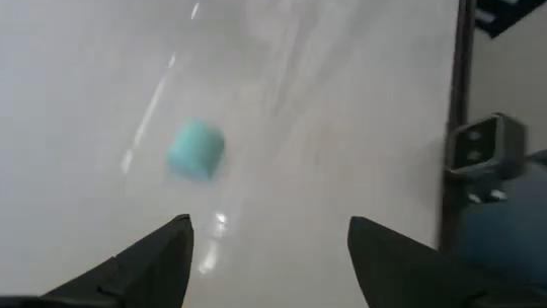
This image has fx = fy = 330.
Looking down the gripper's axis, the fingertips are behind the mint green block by 0.135 m.
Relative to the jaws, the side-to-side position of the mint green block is 0.046 m left.
